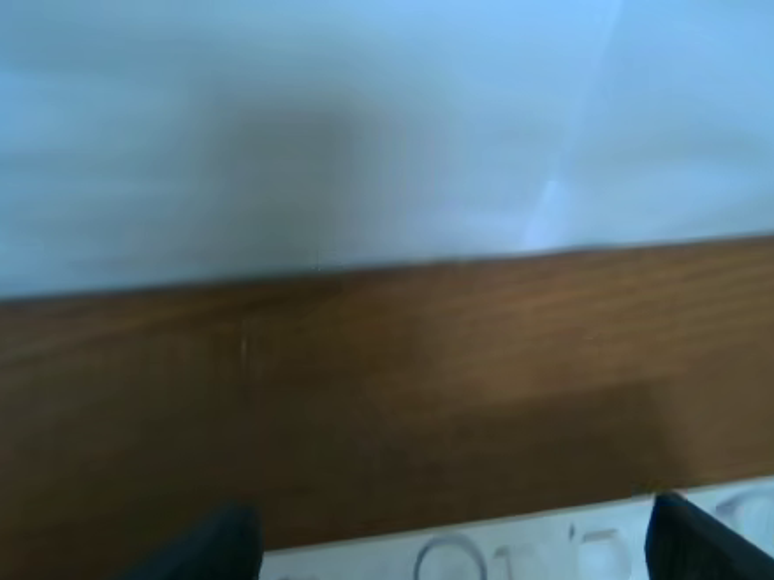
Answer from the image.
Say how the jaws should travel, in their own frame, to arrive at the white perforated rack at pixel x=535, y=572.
Right: 21 mm, down: 60 mm, forward: 41 mm
